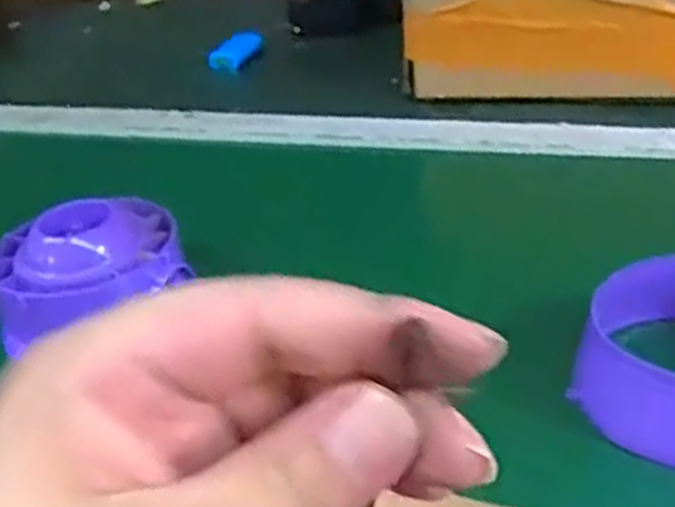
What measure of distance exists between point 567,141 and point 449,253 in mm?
406

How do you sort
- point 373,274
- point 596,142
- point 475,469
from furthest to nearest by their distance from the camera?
point 373,274 → point 596,142 → point 475,469

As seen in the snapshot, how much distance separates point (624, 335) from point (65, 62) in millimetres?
1008

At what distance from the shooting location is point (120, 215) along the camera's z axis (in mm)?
636

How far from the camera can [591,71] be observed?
798mm

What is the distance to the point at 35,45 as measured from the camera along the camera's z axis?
4.253 ft

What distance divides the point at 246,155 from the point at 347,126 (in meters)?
0.445

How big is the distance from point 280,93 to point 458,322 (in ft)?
3.177

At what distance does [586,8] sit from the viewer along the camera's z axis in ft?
2.538

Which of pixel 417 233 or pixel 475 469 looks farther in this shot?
pixel 417 233

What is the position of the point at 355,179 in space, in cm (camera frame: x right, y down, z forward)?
(2.3, -9.7, 118.2)

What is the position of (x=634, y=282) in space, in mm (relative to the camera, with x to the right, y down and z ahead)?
(162, 16, 493)

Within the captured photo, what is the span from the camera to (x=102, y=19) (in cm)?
129.6

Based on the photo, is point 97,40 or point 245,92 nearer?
point 245,92

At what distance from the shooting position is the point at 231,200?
4.235ft

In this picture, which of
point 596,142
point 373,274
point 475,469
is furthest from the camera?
point 373,274

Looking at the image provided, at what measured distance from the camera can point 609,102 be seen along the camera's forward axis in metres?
0.815

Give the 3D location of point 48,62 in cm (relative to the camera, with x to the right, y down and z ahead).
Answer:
(-41.7, -27.5, 130.7)

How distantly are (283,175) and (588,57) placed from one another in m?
0.528

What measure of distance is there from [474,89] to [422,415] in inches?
27.67

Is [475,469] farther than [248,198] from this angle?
No

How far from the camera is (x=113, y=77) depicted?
4.335 feet

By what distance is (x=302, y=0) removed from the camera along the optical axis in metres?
1.106
